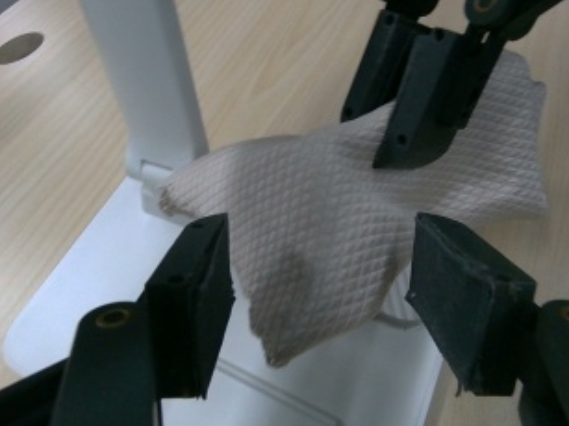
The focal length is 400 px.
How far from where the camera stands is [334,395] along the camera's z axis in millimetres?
135

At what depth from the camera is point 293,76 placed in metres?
0.26

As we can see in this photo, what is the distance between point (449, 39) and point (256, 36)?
23.1 centimetres

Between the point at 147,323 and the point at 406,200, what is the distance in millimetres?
84

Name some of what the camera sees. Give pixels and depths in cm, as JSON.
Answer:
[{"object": "beige paper towel", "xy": [334, 223], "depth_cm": 11.2}]

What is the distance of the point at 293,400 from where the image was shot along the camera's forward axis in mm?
136

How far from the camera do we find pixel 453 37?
0.318 feet

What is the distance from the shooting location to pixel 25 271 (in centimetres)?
21.3

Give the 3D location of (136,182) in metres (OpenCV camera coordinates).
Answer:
(-0.076, -0.016, 0.208)

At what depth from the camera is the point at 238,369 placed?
0.15 meters

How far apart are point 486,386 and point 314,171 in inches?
2.67

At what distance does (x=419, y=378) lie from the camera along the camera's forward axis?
0.13 metres

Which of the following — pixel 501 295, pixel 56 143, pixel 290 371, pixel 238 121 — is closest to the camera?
pixel 501 295

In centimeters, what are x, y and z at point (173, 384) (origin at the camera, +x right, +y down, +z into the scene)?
(-2.1, 3.2, 7.5)

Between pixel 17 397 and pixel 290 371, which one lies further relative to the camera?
pixel 290 371

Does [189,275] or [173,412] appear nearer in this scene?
[189,275]

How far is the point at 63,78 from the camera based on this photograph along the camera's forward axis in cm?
32.2

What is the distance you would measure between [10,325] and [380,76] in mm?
202
